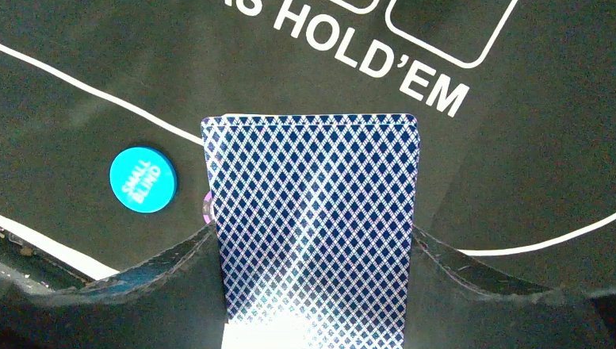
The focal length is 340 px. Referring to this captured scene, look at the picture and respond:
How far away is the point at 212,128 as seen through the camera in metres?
0.104

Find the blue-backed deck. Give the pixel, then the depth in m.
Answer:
[314,162], 0.103 m

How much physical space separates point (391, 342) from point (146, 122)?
0.222 meters

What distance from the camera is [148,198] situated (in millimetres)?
257

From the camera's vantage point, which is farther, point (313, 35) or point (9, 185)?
point (9, 185)

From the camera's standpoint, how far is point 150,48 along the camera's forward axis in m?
0.239

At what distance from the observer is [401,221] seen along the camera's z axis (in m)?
0.104

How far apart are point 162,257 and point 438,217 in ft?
0.669

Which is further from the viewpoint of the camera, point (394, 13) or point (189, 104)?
point (189, 104)

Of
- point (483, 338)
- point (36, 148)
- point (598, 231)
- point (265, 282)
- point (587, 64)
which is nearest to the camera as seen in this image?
point (483, 338)

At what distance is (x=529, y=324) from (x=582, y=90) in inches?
9.48

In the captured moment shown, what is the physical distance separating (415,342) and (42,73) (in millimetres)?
298

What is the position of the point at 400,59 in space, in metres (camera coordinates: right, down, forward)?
(0.062, -0.077, 0.227)

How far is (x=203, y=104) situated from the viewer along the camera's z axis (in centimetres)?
24.5

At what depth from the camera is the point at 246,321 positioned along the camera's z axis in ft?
0.393

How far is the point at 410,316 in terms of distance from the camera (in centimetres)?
10.6

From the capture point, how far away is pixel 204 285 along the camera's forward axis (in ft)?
0.332

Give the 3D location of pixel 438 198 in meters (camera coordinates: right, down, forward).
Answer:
(0.094, 0.017, 0.244)
